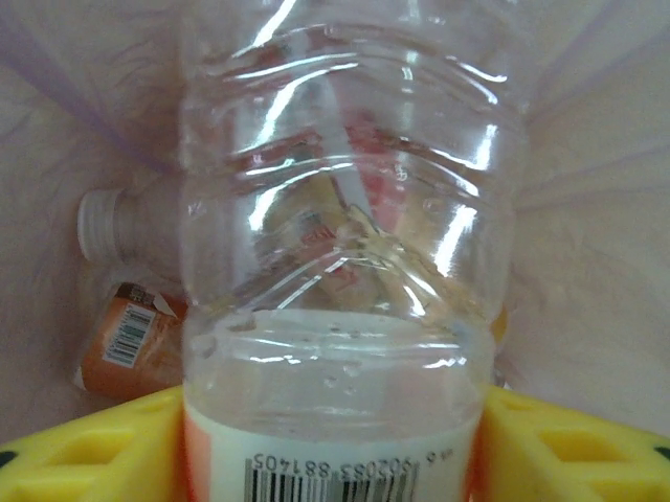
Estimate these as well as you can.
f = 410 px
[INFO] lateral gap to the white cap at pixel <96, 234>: 4.7 in left
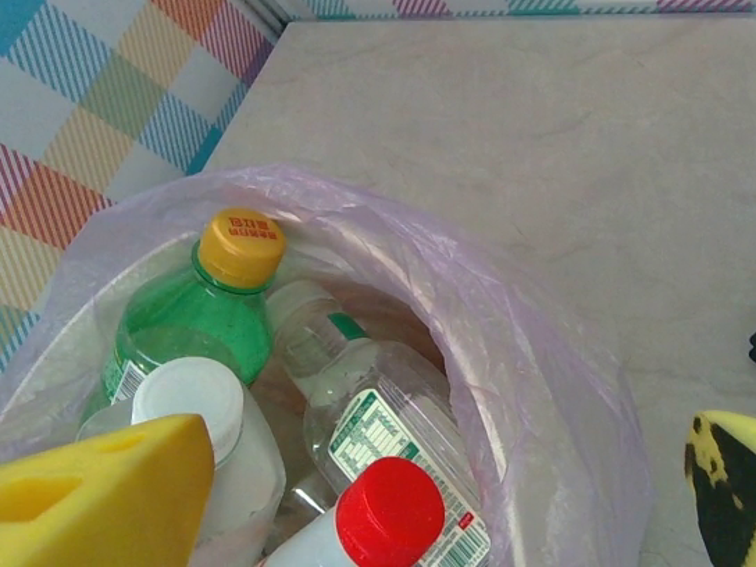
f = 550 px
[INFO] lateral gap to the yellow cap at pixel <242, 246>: 2.9 in left
